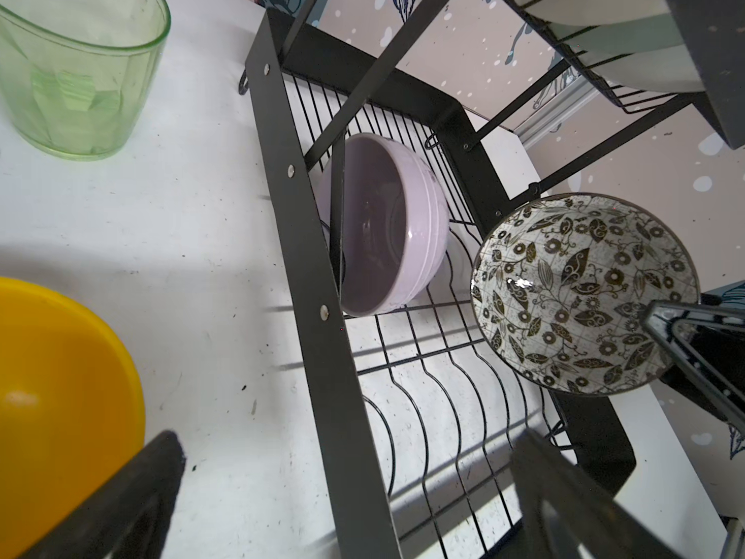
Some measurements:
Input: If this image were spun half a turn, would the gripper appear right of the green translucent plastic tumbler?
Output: no
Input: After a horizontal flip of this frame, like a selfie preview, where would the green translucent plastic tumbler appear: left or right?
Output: right
